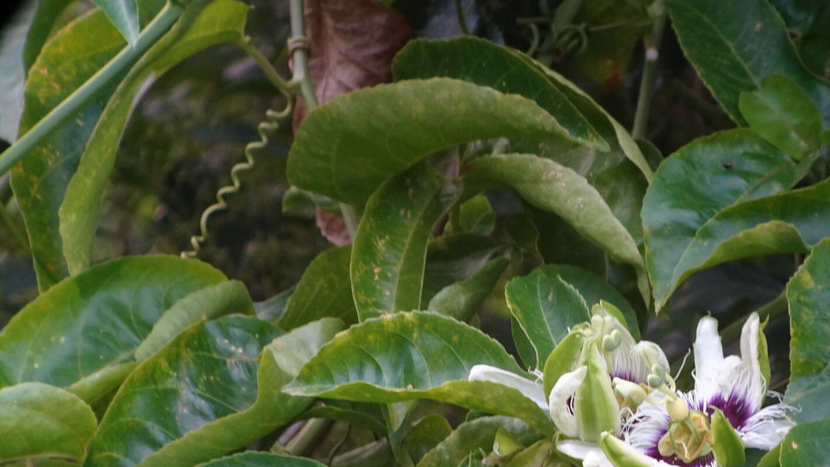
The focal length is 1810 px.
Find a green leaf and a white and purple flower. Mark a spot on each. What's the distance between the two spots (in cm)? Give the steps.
Green leaf: at (403, 133), depth ≈ 56.3 cm
White and purple flower: at (691, 420), depth ≈ 49.5 cm
Gap in the image plane ≈ 12.5 cm
Depth gap = 56.3 − 49.5 = 6.8 cm
Total distance = √(gap in the image plane² + depth gap²) = √(12.5² + 6.8²) = 14.2 cm
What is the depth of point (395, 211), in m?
0.58
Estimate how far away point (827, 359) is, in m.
0.52
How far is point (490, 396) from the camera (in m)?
0.51
